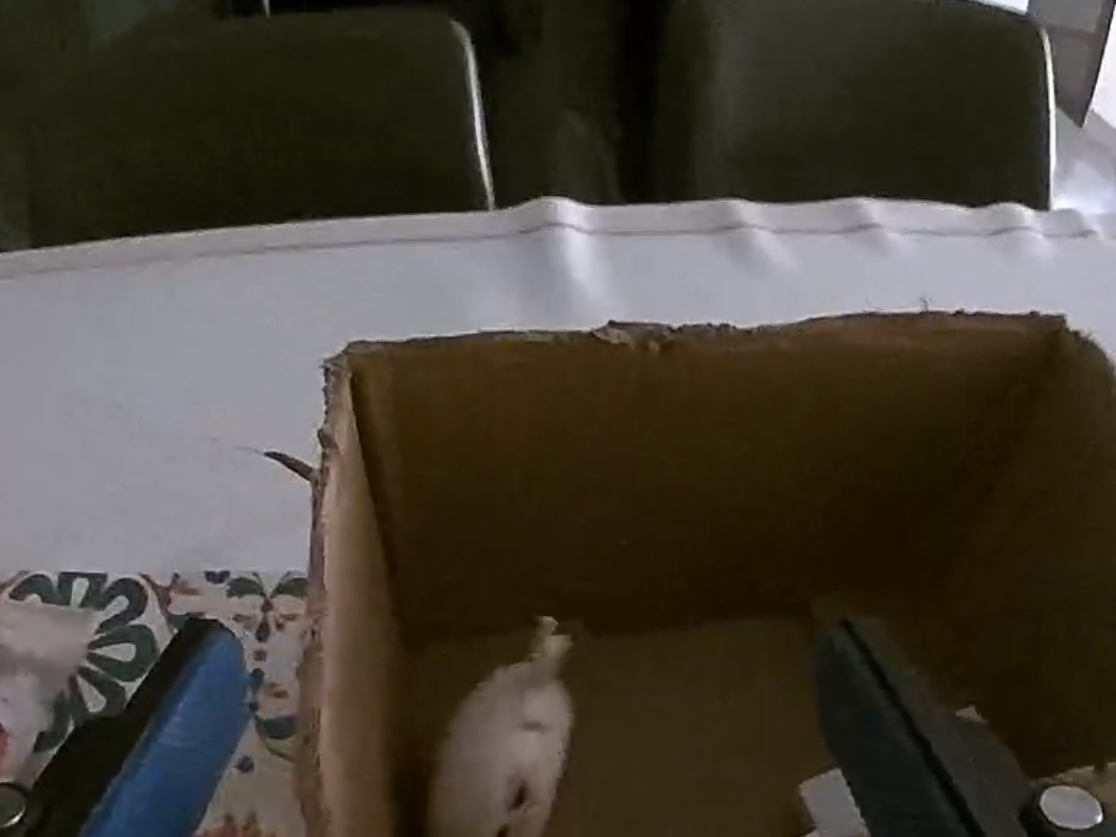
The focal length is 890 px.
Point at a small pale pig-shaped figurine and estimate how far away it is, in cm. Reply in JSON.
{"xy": [503, 772], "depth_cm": 22.2}
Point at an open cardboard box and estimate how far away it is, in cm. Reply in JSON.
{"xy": [730, 456], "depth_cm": 27.2}
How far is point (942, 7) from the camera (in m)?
0.70
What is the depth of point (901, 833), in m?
0.08
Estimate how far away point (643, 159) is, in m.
1.70
